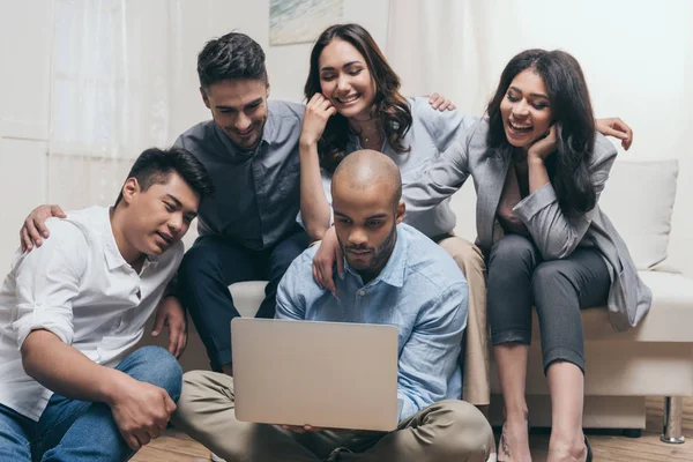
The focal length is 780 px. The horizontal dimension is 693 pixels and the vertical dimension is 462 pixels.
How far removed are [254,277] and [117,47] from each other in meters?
1.41

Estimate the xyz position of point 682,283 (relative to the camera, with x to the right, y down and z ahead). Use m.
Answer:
(0.95, 0.15, 2.20)

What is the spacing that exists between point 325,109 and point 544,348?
828mm

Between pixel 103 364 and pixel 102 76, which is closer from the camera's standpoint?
pixel 103 364

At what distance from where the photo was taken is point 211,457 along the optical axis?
1942 millimetres

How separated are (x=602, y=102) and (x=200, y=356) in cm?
181

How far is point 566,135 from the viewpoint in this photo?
1.82m

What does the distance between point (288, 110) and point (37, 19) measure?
4.20 ft

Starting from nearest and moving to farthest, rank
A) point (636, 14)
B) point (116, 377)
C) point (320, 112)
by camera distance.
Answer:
1. point (116, 377)
2. point (320, 112)
3. point (636, 14)

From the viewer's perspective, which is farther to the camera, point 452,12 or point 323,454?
point 452,12

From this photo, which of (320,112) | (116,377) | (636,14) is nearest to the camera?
(116,377)

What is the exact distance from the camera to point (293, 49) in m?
3.58

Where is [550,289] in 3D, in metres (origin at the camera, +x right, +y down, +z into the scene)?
(0.46, 0.13, 1.76)

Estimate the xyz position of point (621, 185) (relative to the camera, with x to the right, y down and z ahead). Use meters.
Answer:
(0.90, -0.15, 2.54)

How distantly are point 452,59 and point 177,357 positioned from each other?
5.64 ft

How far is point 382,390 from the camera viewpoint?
1.36 metres

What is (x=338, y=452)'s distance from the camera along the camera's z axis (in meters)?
1.56

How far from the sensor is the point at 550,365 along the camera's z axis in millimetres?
1696

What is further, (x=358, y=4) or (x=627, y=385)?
(x=358, y=4)

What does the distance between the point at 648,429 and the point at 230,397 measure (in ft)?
4.15

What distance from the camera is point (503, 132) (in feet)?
6.37

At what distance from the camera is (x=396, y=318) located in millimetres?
1596

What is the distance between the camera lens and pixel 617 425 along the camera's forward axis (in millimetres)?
2107
